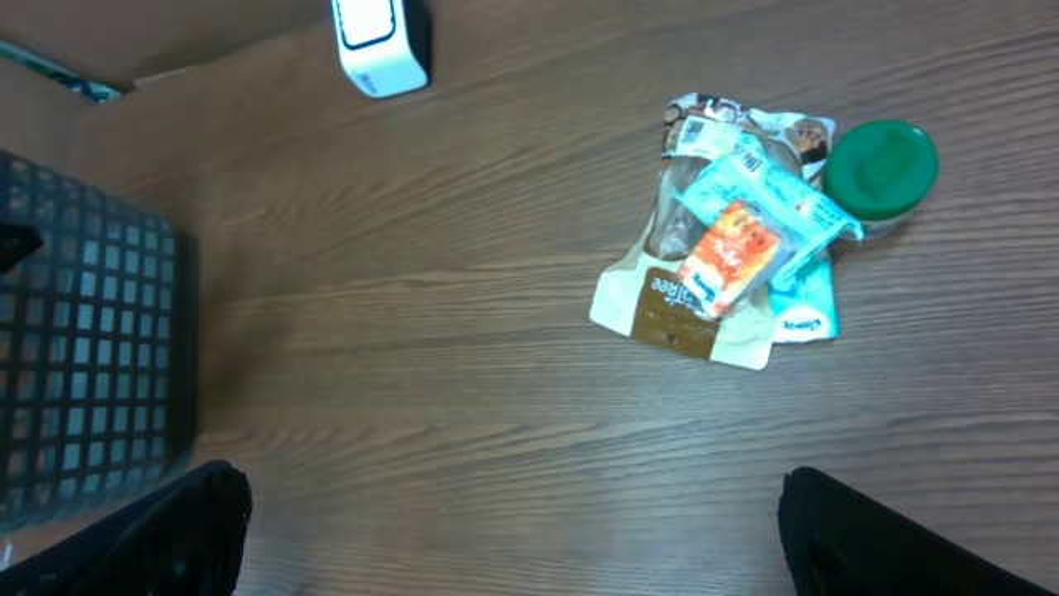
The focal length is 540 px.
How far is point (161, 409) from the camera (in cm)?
63.9
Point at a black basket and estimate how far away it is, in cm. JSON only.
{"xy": [96, 295], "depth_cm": 58.4}
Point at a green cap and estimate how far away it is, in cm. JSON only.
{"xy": [881, 171], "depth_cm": 36.0}
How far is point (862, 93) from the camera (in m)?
0.45
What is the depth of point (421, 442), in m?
0.55
